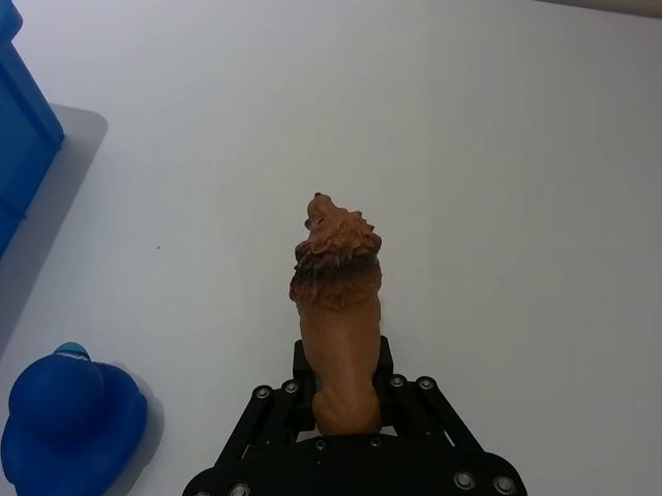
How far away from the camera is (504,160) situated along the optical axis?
0.875ft

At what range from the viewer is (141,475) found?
0.513 feet

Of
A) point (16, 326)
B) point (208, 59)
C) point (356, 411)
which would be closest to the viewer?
point (356, 411)

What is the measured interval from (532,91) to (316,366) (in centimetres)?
27.7

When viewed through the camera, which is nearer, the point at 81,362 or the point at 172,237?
the point at 81,362

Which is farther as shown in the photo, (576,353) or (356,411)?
(576,353)

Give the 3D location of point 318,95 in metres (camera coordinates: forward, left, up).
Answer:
(0.271, 0.010, 0.102)

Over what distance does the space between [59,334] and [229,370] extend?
0.256ft

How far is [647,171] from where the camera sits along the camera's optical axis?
0.917 ft

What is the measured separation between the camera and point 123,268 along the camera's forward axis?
198 mm

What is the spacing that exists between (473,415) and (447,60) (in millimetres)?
253

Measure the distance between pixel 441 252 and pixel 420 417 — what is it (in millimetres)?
111

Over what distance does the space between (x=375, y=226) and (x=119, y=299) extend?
134mm

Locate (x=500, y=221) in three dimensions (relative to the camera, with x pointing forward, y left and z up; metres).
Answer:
(0.240, -0.099, 0.015)

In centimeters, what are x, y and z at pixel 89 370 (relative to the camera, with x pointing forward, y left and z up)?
(14.0, 8.5, -4.3)

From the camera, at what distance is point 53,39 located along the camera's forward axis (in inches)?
10.62

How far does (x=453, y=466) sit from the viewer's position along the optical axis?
104 millimetres

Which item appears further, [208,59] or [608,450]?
[208,59]

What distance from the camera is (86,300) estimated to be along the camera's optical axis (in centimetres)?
18.8

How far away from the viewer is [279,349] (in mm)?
185

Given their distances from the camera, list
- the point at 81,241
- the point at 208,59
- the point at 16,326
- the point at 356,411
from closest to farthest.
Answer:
the point at 356,411 < the point at 16,326 < the point at 81,241 < the point at 208,59

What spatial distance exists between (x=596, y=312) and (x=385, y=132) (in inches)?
6.32

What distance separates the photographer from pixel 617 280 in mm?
229
